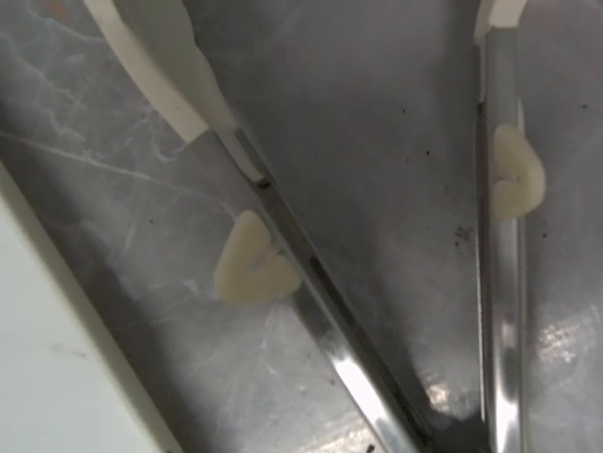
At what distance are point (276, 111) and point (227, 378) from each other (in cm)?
7.5

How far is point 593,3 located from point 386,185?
6.9 centimetres

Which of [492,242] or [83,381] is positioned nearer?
[492,242]

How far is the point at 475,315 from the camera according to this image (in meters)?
0.119

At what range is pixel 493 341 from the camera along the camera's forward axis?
110 millimetres

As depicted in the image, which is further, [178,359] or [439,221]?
[178,359]

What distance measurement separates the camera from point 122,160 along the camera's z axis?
0.446 ft

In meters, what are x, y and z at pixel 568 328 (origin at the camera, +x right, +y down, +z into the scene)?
(0.077, 0.028, 0.113)

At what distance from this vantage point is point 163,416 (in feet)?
0.480

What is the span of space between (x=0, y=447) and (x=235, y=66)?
12.9 cm

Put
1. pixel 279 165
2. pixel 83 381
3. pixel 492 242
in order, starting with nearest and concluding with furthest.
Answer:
1. pixel 492 242
2. pixel 279 165
3. pixel 83 381

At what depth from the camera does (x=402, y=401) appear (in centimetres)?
12.7

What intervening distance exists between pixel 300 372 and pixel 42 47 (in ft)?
0.356

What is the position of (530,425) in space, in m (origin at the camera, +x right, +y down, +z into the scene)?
(0.069, 0.056, 0.120)

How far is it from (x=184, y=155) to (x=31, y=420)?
89 mm

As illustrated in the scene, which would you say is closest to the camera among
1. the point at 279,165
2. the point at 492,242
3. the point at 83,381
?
the point at 492,242

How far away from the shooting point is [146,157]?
0.134 meters

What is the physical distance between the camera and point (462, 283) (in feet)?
0.390

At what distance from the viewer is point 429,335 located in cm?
12.3

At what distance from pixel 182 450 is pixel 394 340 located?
6.9 cm

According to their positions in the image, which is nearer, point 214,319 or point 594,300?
point 594,300

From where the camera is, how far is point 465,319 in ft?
0.394

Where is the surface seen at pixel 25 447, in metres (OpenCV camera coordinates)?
(-0.080, 0.063, 0.155)
